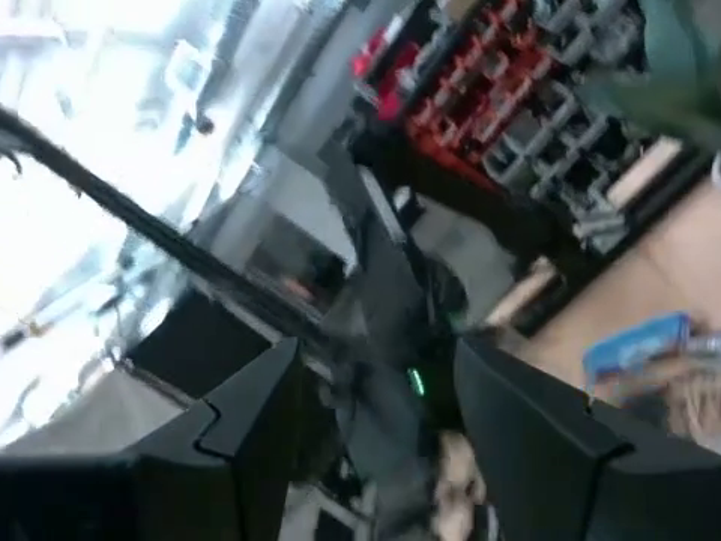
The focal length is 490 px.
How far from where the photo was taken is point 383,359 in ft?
1.035

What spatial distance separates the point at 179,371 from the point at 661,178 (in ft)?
7.187

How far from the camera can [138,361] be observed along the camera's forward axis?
7.378 feet

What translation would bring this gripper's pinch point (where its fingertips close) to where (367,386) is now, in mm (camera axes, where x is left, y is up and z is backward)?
(0, -56, -204)

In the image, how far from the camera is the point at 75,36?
2317mm

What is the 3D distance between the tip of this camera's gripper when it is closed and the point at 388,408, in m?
0.204

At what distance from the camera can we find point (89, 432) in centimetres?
199.9

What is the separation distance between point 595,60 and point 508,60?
1.066 ft

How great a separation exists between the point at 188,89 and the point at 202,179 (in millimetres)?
832

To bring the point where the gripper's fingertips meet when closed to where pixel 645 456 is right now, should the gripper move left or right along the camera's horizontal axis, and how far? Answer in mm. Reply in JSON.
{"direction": "right", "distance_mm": 30}

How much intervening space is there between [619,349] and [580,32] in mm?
1770

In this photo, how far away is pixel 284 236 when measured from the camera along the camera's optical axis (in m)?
4.528

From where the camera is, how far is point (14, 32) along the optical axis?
6.471 feet

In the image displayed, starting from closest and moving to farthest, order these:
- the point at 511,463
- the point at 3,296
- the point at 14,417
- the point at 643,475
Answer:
the point at 643,475, the point at 511,463, the point at 3,296, the point at 14,417

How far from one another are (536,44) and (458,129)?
17.61 inches

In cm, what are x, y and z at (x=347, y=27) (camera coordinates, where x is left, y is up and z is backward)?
(10.9, 199.2, -396.3)

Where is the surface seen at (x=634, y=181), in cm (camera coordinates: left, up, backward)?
(-40.3, 13.2, -73.4)

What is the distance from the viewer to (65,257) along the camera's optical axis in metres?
3.265

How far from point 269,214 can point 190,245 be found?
386.0 centimetres

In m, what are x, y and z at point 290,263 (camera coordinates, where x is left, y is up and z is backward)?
(0.669, 0.064, -4.576)

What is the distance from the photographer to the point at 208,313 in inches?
103.15

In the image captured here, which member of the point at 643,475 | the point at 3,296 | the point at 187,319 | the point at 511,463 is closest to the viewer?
the point at 643,475

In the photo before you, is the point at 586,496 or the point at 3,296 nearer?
the point at 586,496

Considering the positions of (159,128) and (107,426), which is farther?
(159,128)

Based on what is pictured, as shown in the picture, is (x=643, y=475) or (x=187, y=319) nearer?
(x=643, y=475)

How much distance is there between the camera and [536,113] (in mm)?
2090

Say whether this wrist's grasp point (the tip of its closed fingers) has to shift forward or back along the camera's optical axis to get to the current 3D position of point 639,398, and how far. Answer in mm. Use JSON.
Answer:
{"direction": "forward", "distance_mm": 373}
